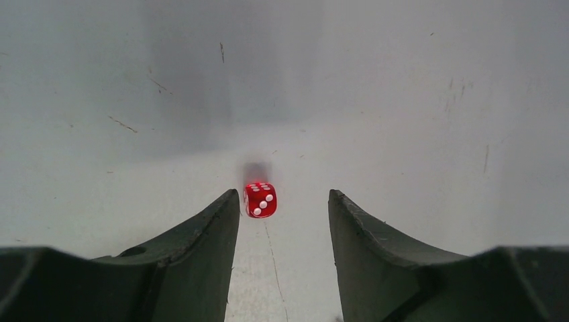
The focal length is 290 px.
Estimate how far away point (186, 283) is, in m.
0.070
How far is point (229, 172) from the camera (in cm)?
17.8
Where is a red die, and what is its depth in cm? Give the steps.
Location: (260, 194)
Edges: (260, 182), (260, 217)
Span in pixels = 217 − 182 = 35 px
Actual span ≈ 2.1 cm
Distance from the camera = focal length × actual span ÷ span in pixels = 290 × 2.1 ÷ 35 = 17.4 cm
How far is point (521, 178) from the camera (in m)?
0.275
